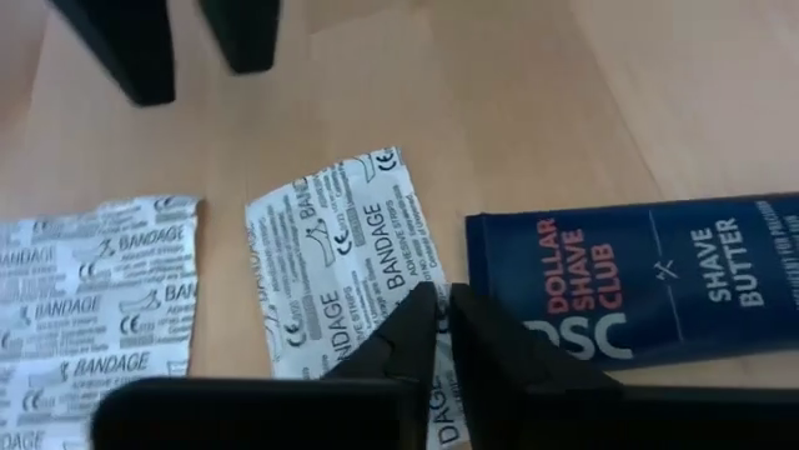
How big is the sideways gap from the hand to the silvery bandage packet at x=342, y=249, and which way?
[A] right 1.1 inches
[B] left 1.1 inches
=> B
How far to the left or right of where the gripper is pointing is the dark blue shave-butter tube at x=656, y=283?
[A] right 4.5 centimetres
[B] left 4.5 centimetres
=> A
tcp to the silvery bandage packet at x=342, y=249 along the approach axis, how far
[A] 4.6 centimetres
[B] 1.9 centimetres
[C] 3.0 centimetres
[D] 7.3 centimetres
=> B
